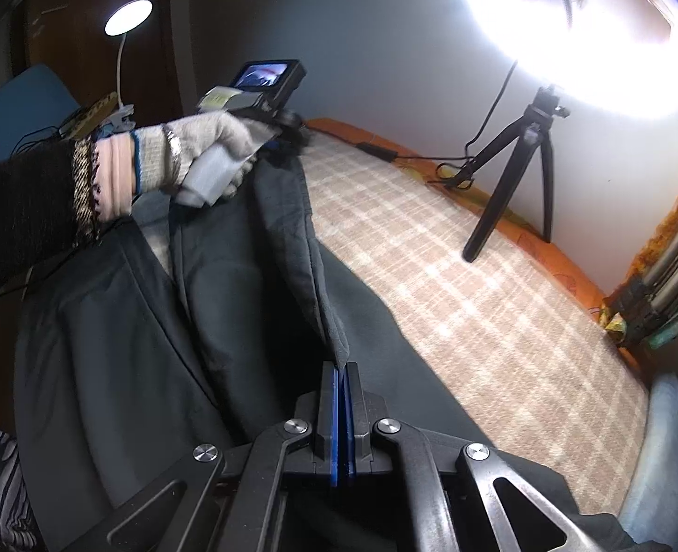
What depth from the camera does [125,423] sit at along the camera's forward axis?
12.4 centimetres

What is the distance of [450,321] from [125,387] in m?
0.244

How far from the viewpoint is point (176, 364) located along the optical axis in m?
0.158

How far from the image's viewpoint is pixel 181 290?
18.8 centimetres

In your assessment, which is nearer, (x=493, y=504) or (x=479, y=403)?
(x=493, y=504)

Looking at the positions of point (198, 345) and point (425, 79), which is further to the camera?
point (425, 79)

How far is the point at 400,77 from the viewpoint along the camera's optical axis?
0.357 metres

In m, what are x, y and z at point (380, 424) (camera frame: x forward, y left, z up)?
(0.073, -0.012, -0.042)

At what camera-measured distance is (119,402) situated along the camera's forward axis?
0.433 feet

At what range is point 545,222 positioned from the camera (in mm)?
299

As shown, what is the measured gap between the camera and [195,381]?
6.02 inches

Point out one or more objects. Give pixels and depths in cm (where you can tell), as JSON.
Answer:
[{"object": "glove", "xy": [200, 146], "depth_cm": 20.5}, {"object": "black tripod", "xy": [513, 184], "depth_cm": 22.6}, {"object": "pants", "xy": [219, 324], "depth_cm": 16.8}, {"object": "sleeve", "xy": [8, 212]}]

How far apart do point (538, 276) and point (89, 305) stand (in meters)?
0.436

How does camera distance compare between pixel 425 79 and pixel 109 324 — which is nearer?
pixel 109 324

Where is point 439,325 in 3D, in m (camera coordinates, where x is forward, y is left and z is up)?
(0.213, -0.078, -0.038)

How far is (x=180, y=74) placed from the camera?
38.88 inches

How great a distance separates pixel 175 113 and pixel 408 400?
5.356 ft

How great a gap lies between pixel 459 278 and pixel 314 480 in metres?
0.225
